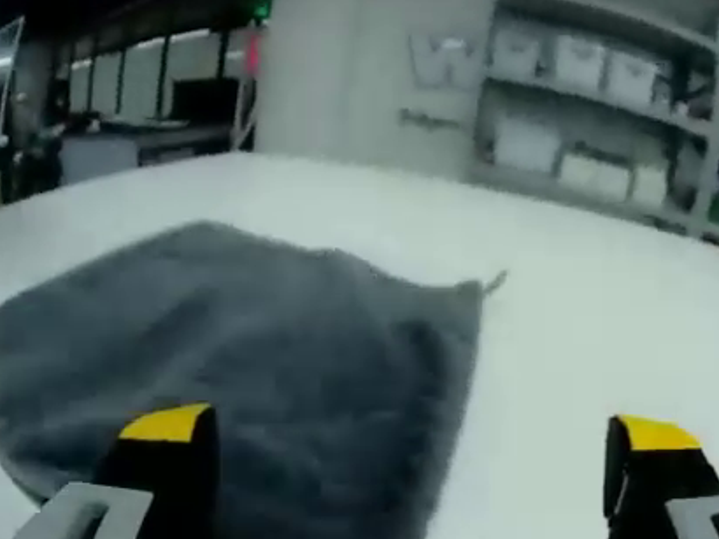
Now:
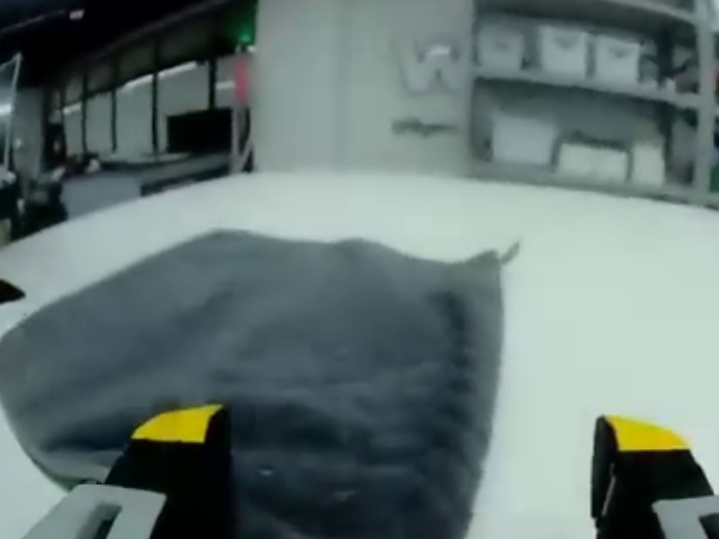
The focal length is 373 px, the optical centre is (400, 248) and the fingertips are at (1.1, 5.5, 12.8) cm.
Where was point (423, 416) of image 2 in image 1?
[374, 468]
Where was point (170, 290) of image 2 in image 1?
[147, 289]
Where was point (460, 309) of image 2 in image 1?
[432, 345]
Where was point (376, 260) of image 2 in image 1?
[353, 278]
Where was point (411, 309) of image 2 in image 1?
[380, 341]
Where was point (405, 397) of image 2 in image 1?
[359, 444]
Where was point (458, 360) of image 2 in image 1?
[419, 406]
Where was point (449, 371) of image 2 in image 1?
[408, 418]
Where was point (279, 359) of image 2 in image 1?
[242, 386]
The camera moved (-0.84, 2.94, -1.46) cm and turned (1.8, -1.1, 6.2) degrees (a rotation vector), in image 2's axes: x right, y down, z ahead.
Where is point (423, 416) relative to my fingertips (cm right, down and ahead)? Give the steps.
Same point in image 1: (374, 468)
Lens distortion: too large to triangulate
Depth by eye ≈ 16.1 cm
Right of the camera ≈ 1.1 cm
Down from the camera ≈ 7.8 cm
From the fingertips = (right, down, depth) - fingertips = (1.1, 7.8, 16.1) - (1.1, 5.5, 12.8) = (0.0, 2.3, 3.3) cm
Between the fingers? no
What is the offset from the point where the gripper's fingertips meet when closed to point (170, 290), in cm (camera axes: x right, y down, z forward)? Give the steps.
Same point in image 1: (147, 289)
Lens distortion: too large to triangulate
Depth by eye ≈ 26.0 cm
Right of the camera ≈ -18.6 cm
Down from the camera ≈ 3.4 cm
From the fingertips = (right, down, depth) - fingertips = (-18.6, 3.4, 26.0) - (1.1, 5.5, 12.8) = (-19.7, -2.1, 13.2) cm
Between the fingers? no
